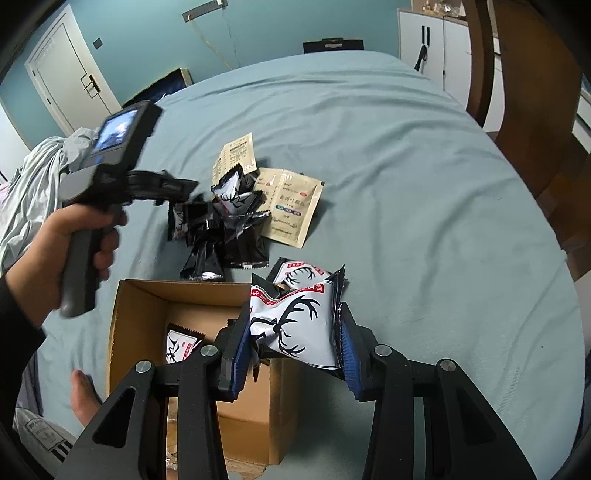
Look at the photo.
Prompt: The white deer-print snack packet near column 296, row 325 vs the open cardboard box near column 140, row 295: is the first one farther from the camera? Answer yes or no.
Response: No.

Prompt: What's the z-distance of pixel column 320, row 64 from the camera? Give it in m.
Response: Approx. 0.531 metres.

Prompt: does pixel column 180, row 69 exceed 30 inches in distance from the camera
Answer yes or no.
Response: Yes.

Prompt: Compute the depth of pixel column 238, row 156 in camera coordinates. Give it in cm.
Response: Approx. 28.5 centimetres.

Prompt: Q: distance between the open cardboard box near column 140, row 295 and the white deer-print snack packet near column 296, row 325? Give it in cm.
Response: Approx. 19.5 centimetres.

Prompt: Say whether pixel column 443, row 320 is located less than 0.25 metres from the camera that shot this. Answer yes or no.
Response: Yes.

